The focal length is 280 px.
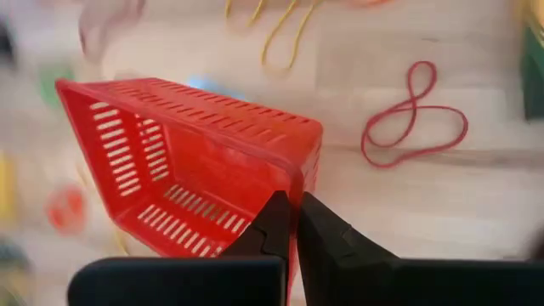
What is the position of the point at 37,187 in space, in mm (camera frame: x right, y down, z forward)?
(-311, 44, 365)

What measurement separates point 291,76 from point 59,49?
0.993 feet

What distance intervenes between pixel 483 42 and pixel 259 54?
0.540 ft

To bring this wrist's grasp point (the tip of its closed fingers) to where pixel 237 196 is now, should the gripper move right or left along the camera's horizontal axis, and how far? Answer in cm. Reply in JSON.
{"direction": "left", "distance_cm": 3.2}

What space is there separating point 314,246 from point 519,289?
4.4cm

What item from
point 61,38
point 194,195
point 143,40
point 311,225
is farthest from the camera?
point 61,38

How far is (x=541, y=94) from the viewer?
0.17 metres

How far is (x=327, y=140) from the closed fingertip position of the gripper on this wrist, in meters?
0.13

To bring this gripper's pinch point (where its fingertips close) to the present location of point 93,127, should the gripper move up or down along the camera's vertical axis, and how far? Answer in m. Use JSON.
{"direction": "up", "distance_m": 0.034}

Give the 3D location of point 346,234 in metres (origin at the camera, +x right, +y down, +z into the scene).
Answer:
(0.019, 0.020, 0.070)

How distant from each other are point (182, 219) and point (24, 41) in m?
0.38

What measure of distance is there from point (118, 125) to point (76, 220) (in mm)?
246

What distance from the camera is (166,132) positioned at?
190 mm

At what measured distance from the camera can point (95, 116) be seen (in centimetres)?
16.1

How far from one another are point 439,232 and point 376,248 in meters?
0.17

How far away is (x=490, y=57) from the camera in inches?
7.20

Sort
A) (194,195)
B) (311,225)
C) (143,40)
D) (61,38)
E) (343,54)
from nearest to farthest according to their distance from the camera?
1. (311,225)
2. (194,195)
3. (343,54)
4. (143,40)
5. (61,38)

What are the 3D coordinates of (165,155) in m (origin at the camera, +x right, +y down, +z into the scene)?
(-0.074, 0.001, 0.194)

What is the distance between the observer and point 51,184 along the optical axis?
1.163ft

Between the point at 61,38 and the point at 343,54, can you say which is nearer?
the point at 343,54

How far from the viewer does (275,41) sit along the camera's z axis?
0.776 feet

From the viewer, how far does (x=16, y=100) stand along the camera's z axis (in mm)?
371

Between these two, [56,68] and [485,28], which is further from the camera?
[56,68]

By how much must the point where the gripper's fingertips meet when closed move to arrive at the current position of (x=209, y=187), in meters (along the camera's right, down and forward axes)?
(-0.052, 0.004, 0.079)

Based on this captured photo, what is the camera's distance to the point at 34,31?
350 millimetres

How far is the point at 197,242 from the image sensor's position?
0.16m

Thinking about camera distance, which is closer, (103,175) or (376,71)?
(103,175)
